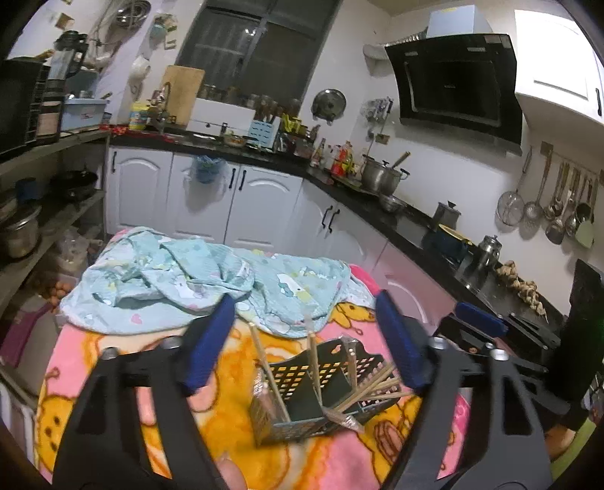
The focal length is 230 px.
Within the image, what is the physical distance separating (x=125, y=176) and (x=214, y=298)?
1160mm

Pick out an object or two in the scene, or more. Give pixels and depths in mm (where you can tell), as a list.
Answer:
- black countertop (398, 218)
- dark perforated utensil basket (332, 381): 274 mm
- crumpled light-blue cloth (196, 283): 421 mm
- pink cartoon blanket (74, 361)

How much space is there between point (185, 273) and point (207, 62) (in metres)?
1.906

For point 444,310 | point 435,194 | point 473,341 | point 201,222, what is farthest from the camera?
point 201,222

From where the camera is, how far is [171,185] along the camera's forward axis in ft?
3.841

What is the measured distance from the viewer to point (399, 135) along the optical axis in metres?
1.454

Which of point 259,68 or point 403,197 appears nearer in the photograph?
point 403,197

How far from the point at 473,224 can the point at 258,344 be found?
1.185 m

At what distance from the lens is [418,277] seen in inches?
25.86

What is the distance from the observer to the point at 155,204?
1184mm

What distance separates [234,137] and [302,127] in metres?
0.562

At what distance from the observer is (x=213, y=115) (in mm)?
1521

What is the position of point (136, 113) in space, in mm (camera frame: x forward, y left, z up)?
(1188, 1210, 925)

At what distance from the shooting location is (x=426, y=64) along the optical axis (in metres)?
0.888

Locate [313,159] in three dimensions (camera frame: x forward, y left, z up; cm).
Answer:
(182.1, -9.6, 66.0)

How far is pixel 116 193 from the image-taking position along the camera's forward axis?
104.0 cm

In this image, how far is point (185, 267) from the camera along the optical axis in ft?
1.466

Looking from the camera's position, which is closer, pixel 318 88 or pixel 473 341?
pixel 473 341
